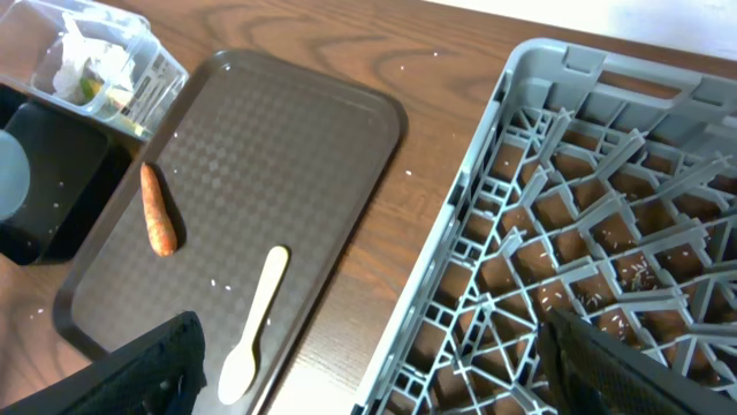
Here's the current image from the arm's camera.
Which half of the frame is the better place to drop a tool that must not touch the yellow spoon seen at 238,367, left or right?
right
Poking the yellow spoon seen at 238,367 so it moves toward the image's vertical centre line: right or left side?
left
